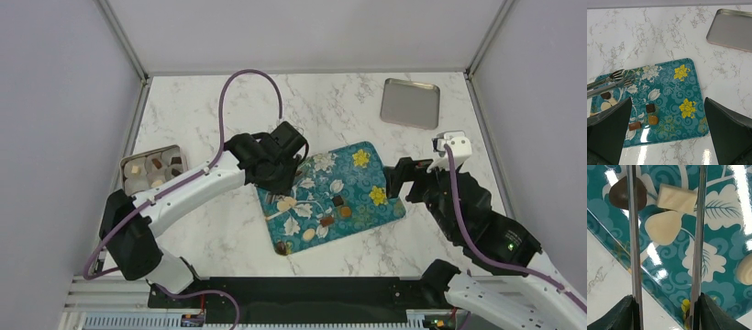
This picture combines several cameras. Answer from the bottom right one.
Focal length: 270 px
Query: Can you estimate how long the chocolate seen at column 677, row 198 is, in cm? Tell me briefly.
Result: A ruler laid along the chocolate seen at column 677, row 198 would read about 3.5 cm.
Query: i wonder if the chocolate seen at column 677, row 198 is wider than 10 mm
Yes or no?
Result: Yes
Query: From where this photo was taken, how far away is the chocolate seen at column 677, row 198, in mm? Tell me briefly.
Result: The distance from the camera to the chocolate seen at column 677, row 198 is 237 mm.
